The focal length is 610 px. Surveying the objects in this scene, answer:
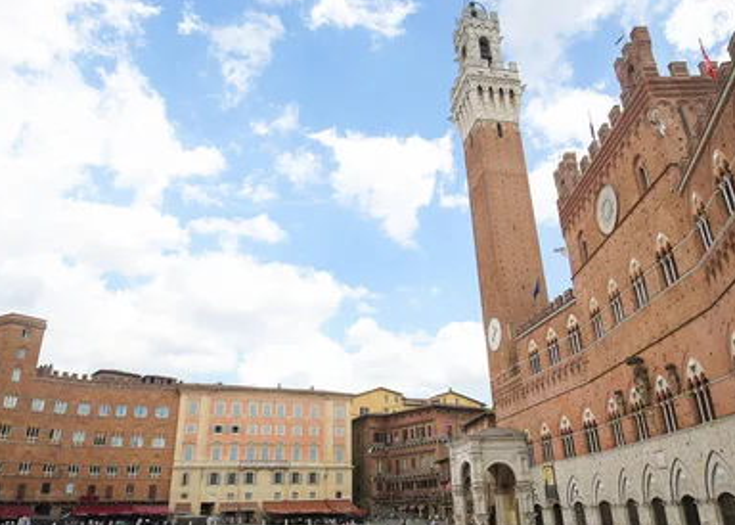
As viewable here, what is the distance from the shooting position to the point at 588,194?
111ft

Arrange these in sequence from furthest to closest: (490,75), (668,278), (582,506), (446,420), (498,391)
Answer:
(446,420), (490,75), (498,391), (582,506), (668,278)

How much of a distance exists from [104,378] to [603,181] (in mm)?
55086

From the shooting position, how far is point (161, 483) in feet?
203

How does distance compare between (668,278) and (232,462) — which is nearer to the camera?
(668,278)

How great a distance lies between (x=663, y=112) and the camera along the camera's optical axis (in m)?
26.3

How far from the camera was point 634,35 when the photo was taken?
28996 millimetres

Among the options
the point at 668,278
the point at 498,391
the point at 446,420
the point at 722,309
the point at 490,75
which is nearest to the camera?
the point at 722,309

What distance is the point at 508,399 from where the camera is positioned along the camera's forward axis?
150 ft

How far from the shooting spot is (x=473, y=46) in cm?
6133

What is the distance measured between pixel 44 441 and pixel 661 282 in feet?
186

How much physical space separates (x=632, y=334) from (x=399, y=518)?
148 ft

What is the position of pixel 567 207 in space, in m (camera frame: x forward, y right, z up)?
(36.99, 12.48, 3.39)

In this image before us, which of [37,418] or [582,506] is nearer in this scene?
[582,506]

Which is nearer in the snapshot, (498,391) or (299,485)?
(498,391)

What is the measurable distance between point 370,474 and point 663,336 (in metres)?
53.8

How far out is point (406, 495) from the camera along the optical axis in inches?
2672

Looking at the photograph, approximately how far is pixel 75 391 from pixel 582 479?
49.3 metres

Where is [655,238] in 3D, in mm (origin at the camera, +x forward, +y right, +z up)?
(26063, 12740, 1054)

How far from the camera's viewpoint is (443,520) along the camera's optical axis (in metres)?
57.9

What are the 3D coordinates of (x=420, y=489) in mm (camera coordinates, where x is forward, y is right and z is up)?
(66523, 5901, -24917)

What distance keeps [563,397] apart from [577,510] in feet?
21.2

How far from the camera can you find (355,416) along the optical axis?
79.1 metres
